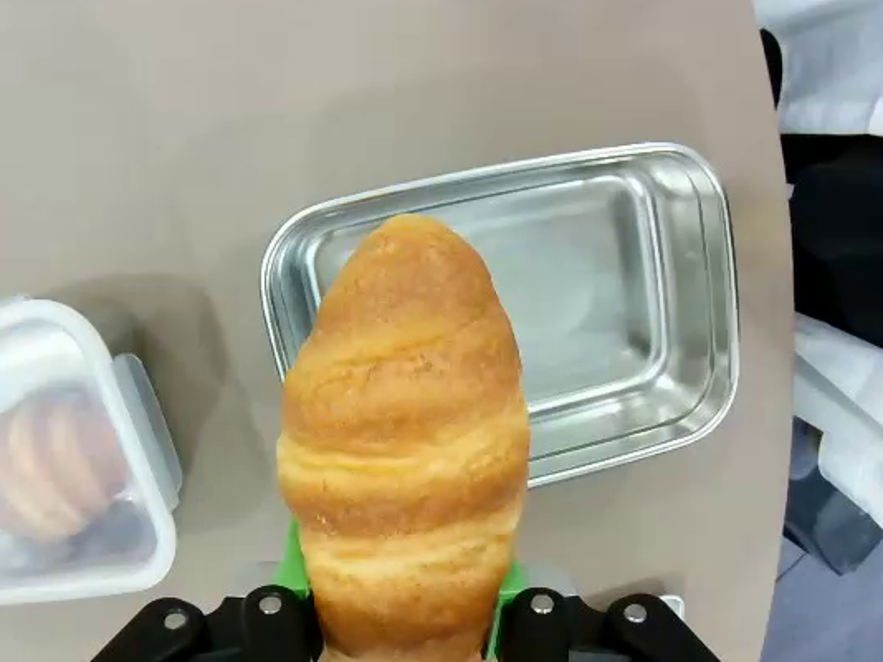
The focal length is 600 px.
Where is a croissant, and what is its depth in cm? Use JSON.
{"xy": [402, 450], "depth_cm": 9.9}
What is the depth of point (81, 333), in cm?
20.3
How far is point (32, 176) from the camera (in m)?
0.241
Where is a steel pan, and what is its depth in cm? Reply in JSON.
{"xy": [658, 318], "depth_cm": 26.9}
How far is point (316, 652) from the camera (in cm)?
10.6
